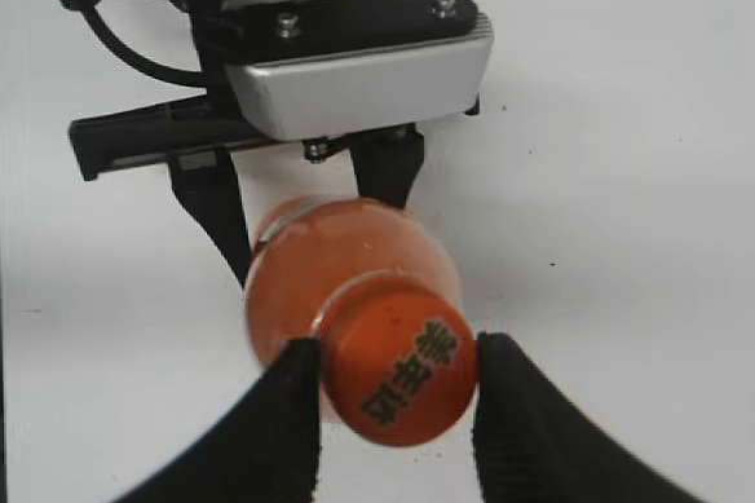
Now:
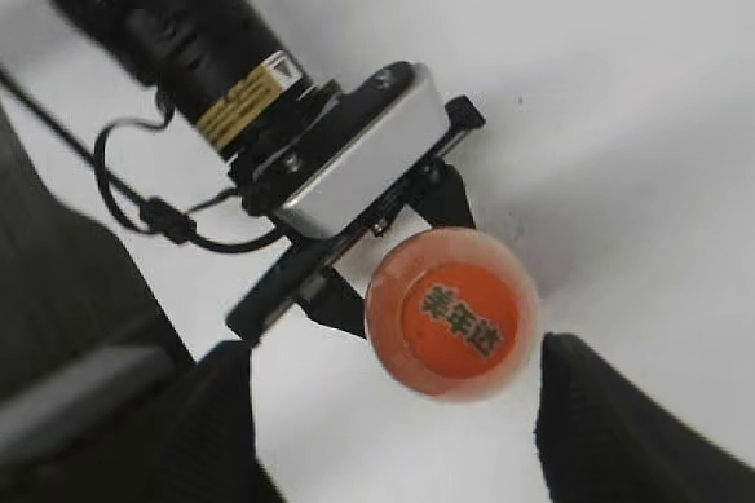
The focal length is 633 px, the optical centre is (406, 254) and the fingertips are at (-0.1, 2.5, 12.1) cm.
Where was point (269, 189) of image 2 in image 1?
[240, 36]
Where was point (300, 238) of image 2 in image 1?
[228, 107]
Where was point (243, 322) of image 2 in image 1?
[89, 145]
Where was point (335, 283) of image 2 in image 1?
[225, 174]
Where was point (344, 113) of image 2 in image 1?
[377, 13]
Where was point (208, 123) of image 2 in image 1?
out of view
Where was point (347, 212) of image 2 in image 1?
[312, 127]
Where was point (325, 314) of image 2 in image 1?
[194, 200]
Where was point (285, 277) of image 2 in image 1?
[173, 131]
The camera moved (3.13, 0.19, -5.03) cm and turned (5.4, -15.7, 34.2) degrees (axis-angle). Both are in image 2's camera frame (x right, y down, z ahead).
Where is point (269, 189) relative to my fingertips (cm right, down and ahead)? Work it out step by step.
In image 1: (240, 36)
Lens distortion: small
With the camera's turn undone = (240, 36) rotated by (-5.4, 15.7, -34.2) degrees = (340, 180)
Disparity in x = 340 - 269 = 71 px
Pixels from centre = 340 - 406 = -66 px
Depth = (focal length × move right - pixels from centre × move ahead) / disparity = (633 × 3.13 - (-66) × (-5.03)) / 71 = (1981.29 - 331.98) / 71 = 1649.31 / 71 = 23.2 cm
Right of the camera = (x - centre x) × depth / focal length = (269 - 406) × 23.2 / 633 = -5.0 cm
Down from the camera = (y - centre y) × depth / focal length = (189 - 254) × 23.2 / 633 = -2.4 cm
Offset = (right, down, depth) - fingertips = (-5.0, -2.4, 23.2) - (-0.1, 2.5, 12.1) = (-4.9, -4.9, 11.1) cm
Is that point where the fingertips would close? no
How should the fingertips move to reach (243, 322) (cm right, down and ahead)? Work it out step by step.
In image 1: (89, 145)
Lens distortion: small
With the camera's turn undone = (89, 145) rotated by (-5.4, 15.7, -34.2) degrees = (286, 340)
Disparity in x = 286 - 243 = 43 px
Pixels from centre = 286 - 406 = -120 px
Depth = (focal length × move right - pixels from centre × move ahead) / disparity = (633 × 3.13 - (-120) × (-5.03)) / 43 = (1981.29 - 603.6) / 43 = 1377.69 / 43 = 32.0 cm
Right of the camera = (x - centre x) × depth / focal length = (243 - 406) × 32.0 / 633 = -8.2 cm
Down from the camera = (y - centre y) × depth / focal length = (322 - 254) × 32.0 / 633 = 3.4 cm
Offset = (right, down, depth) - fingertips = (-8.2, 3.4, 32.0) - (-0.1, 2.5, 12.1) = (-8.1, 0.9, 19.9) cm
Is that point where the fingertips would close? no
